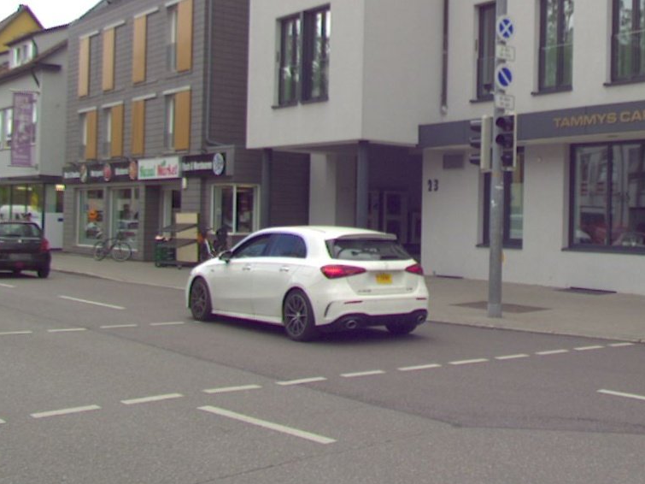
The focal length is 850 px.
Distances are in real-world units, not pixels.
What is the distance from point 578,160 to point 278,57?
8884mm

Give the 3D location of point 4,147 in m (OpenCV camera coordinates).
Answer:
(-15.27, -4.52, 43.72)

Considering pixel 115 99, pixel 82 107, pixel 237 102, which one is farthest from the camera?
pixel 82 107

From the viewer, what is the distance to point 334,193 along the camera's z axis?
82.8 feet

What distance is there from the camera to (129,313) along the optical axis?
50.4ft

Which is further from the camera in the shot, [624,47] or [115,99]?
[115,99]

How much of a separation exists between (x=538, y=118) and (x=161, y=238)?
43.5 ft

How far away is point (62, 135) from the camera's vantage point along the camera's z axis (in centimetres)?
3949

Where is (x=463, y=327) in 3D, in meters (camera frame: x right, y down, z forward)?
(1.67, 0.99, 10.02)

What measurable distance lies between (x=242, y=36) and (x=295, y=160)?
4251mm

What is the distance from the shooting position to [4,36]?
55.8 meters

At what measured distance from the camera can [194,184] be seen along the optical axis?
26.6 metres

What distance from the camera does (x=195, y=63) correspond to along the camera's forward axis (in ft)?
87.6

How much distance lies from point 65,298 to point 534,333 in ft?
34.7

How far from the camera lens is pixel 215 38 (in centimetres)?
2642

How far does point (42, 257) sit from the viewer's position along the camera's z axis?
72.7 ft

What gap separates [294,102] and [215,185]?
4.48 meters

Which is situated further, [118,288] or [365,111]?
[118,288]

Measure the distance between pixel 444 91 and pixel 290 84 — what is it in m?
4.51

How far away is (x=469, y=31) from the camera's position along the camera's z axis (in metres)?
20.6

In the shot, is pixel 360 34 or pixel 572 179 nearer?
pixel 572 179

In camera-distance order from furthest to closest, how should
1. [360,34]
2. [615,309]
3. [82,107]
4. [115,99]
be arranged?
[82,107] > [115,99] > [360,34] > [615,309]

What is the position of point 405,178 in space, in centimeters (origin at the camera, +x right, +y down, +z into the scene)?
(273, -201, 2768)
